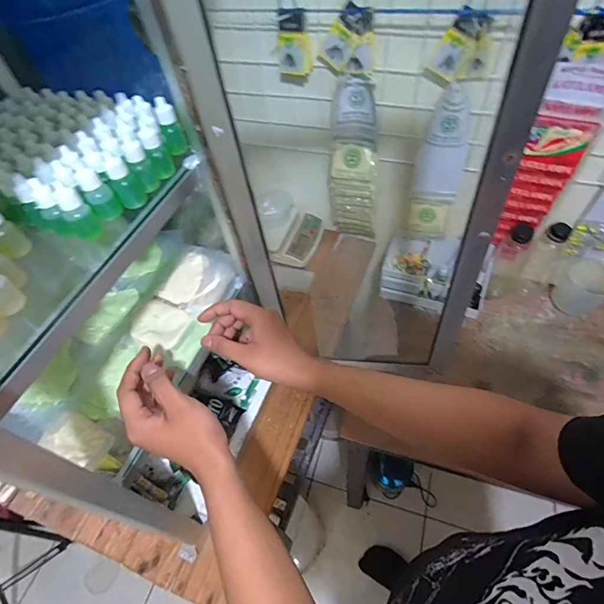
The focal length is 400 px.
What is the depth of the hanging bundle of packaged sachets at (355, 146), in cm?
83.6
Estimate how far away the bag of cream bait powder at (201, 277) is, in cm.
57.9
